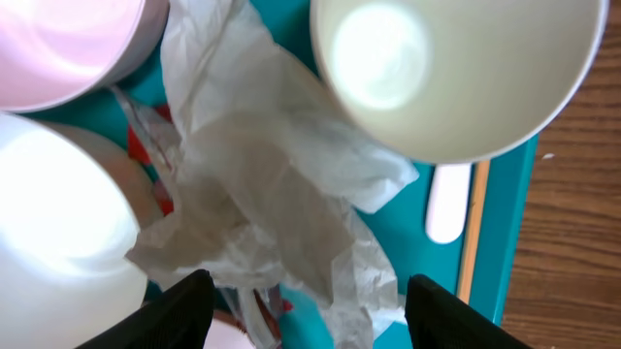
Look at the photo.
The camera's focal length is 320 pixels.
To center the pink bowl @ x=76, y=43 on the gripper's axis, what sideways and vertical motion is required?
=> left: 11.7 cm, up: 6.3 cm
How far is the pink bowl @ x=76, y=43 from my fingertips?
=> 16.4 cm
